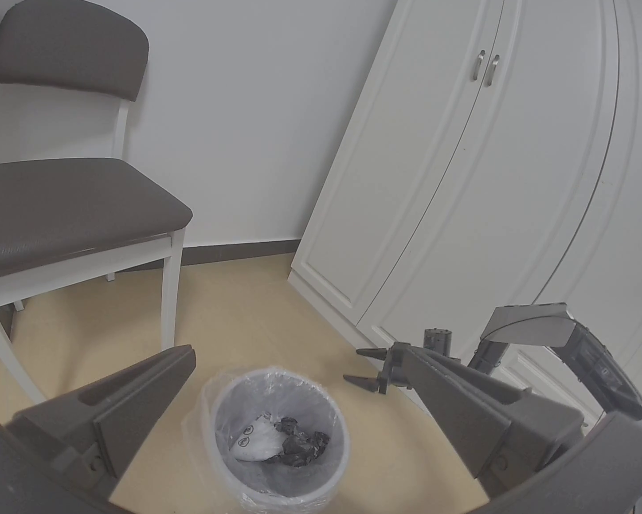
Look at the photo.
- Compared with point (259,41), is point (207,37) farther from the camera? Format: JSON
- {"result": false}
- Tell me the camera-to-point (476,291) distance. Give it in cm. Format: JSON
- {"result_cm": 59.0}
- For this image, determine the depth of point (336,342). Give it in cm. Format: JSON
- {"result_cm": 87.7}
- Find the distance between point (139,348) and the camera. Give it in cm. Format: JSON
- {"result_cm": 49.2}
